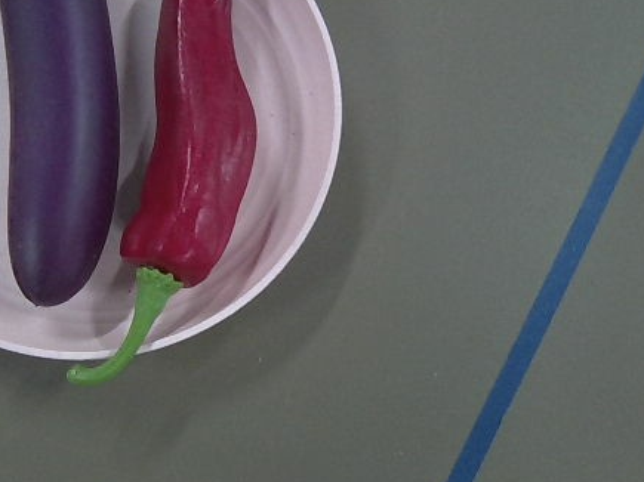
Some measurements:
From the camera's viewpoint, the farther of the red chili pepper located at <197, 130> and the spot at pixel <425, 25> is the spot at pixel <425, 25>.
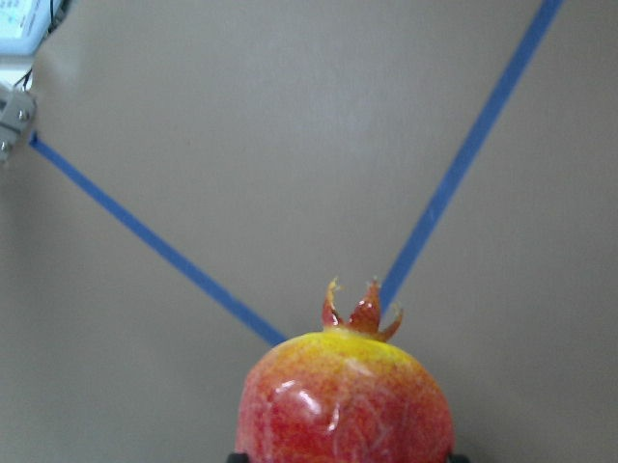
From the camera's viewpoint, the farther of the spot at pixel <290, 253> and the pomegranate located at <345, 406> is the spot at pixel <290, 253>.
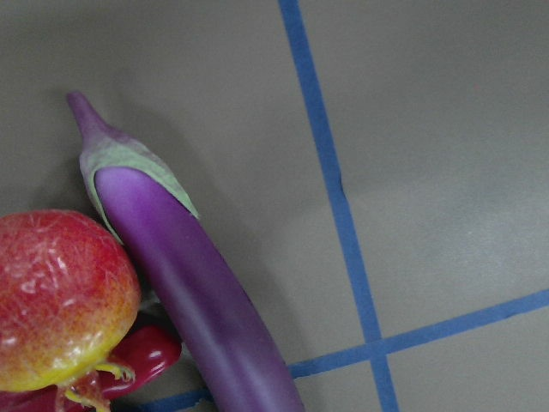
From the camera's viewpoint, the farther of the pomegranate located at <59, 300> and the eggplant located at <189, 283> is the eggplant.
